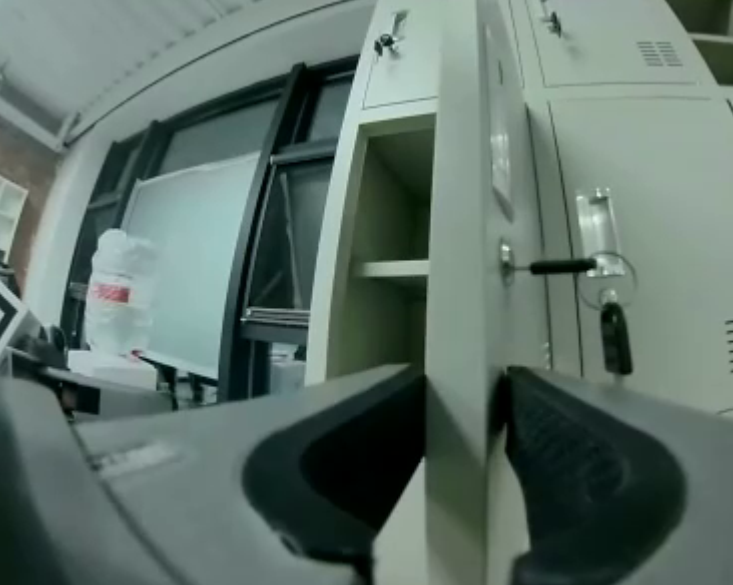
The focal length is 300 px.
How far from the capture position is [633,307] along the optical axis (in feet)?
0.802

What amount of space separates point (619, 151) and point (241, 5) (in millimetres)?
2448

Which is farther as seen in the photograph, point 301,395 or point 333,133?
point 333,133

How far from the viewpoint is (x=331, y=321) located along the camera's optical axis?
41.0 centimetres

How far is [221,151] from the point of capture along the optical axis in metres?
2.031

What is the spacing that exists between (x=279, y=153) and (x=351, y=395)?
170.9cm

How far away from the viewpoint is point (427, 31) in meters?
0.421

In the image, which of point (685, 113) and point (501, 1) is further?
point (501, 1)

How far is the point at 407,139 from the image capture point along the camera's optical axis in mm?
454

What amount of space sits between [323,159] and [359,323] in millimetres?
1224

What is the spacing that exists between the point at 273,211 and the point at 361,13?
1.171 meters

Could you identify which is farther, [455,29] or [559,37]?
[559,37]

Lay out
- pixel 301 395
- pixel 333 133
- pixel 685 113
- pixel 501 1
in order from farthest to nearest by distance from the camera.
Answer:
pixel 333 133
pixel 501 1
pixel 685 113
pixel 301 395

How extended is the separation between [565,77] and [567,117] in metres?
0.081

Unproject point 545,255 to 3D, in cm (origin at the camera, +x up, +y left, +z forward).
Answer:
(3.5, -19.6, 29.5)

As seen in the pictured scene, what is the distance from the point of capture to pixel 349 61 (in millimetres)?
1555

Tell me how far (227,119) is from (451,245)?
261.0cm

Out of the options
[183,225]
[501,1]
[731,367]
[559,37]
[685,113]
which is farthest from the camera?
[183,225]

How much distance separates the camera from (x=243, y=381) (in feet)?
4.820

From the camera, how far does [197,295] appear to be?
5.824 ft

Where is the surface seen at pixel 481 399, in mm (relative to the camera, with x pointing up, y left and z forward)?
(-37, -36, 97)

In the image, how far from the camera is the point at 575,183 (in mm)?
284

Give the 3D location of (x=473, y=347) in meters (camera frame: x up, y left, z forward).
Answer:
(-0.020, -0.035, 0.099)
